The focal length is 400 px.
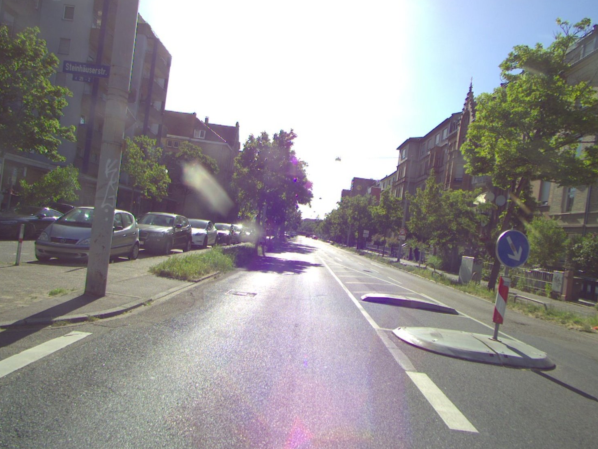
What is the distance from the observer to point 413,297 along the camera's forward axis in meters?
12.6

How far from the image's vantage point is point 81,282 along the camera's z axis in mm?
7701

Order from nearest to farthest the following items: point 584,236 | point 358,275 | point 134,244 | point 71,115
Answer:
point 134,244
point 358,275
point 584,236
point 71,115

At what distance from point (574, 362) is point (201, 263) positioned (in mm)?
10031

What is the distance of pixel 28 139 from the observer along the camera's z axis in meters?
19.6

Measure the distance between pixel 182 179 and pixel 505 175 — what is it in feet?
134

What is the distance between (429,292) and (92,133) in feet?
104

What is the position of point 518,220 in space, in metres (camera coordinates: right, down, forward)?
(16.14, -0.30, 29.67)

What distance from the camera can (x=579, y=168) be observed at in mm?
14295

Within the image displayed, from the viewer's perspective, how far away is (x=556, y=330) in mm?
10138

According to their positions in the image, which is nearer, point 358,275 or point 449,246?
point 358,275

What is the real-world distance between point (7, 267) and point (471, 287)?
56.3ft

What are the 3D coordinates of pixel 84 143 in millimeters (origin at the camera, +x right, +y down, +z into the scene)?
(-19287, -6954, 36136)

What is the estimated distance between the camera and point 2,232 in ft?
49.9

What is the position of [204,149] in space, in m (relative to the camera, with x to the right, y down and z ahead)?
(-14.64, -11.10, 62.46)

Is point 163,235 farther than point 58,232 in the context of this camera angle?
Yes

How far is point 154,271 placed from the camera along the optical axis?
34.5ft

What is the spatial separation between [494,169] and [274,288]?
11.7m

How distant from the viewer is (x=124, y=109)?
6.69 meters

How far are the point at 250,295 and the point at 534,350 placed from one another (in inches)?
215

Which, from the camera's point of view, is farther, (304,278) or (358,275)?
(358,275)

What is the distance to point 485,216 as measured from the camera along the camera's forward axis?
1443 inches

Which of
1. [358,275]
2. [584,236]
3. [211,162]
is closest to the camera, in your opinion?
[358,275]
